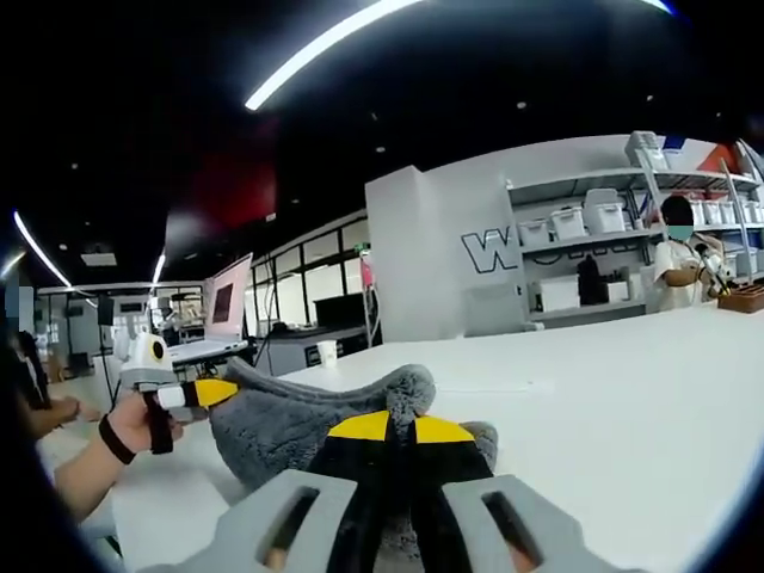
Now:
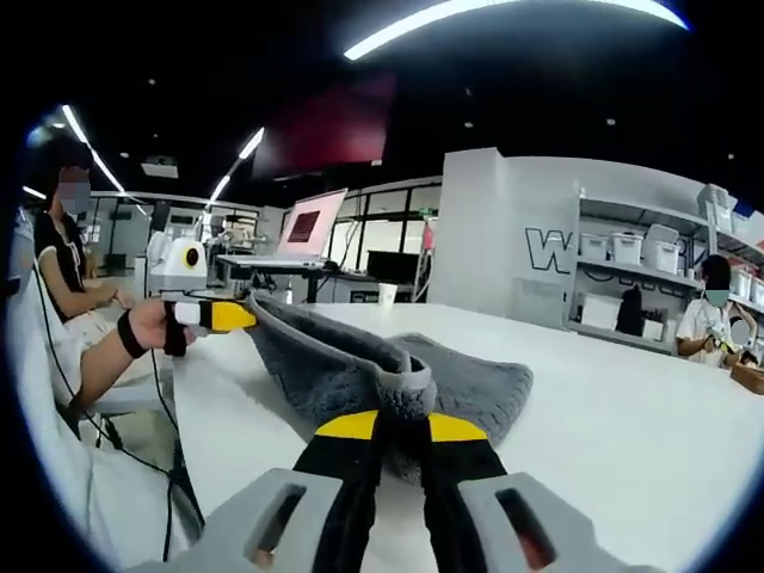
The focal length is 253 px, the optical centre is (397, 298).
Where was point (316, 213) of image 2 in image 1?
[230, 286]
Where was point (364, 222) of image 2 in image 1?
[303, 273]
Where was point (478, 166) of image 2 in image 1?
[398, 188]
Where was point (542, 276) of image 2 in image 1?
[491, 278]
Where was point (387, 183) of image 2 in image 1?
[316, 228]
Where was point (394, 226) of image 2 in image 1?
[332, 270]
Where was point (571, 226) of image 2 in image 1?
[506, 219]
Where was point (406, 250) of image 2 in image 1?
[350, 290]
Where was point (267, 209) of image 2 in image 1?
[208, 281]
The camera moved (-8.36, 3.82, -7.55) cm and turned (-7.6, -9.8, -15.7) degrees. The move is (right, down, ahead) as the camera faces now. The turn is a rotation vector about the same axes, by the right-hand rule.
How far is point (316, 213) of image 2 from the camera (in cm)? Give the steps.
In image 1: (230, 286)
Lens distortion: too large to triangulate
Estimated depth ≈ 78.3 cm
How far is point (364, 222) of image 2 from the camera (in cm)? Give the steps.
In image 1: (303, 273)
Lens distortion: small
Without the rotation = (303, 273) rotated by (7.6, 9.8, 15.7) degrees = (362, 222)
Disparity in x = 362 - 364 = -2 px, too small to triangulate
Estimated depth ≈ 473.5 cm
